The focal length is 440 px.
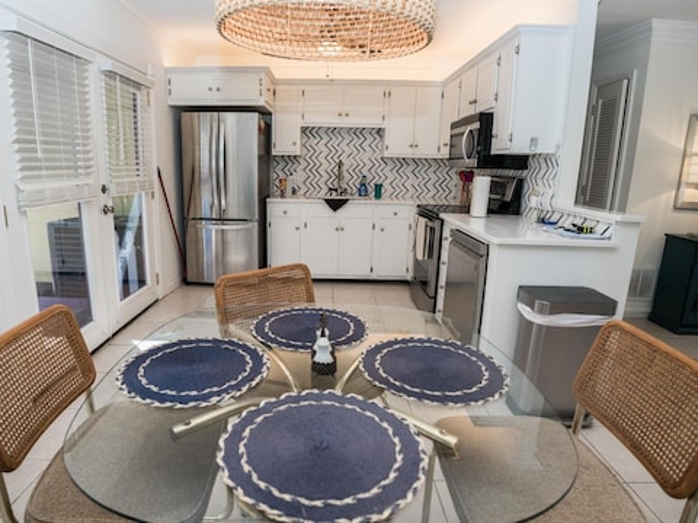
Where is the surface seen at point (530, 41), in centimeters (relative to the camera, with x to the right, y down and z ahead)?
(117, -144, 298)

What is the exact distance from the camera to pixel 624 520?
1.12m

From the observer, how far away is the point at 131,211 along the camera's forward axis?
11.7 ft

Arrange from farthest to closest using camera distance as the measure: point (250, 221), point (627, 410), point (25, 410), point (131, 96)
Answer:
point (250, 221), point (131, 96), point (627, 410), point (25, 410)

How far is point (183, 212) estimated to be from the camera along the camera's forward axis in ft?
14.6

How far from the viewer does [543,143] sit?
3.15m

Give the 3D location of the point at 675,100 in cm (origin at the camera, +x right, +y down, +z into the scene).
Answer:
(271, -135, 393)

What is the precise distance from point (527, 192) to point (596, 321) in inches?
64.9

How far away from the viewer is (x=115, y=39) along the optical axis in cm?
309

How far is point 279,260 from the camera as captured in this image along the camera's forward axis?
4820mm

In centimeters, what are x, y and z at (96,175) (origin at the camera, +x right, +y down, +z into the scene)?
(-173, -59, 285)

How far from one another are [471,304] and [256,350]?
175cm

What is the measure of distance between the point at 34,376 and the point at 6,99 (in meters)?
1.63

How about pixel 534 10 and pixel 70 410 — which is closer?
pixel 70 410

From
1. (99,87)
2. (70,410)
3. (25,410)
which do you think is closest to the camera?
(25,410)

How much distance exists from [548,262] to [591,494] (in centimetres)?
156

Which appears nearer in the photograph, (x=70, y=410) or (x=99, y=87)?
(x=70, y=410)

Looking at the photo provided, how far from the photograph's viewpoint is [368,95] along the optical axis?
4827 mm

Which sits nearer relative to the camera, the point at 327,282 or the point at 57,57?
the point at 57,57

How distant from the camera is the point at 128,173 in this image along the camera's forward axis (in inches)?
131

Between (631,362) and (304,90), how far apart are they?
14.2 ft

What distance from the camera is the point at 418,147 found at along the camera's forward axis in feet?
16.3

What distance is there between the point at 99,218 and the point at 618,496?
314cm
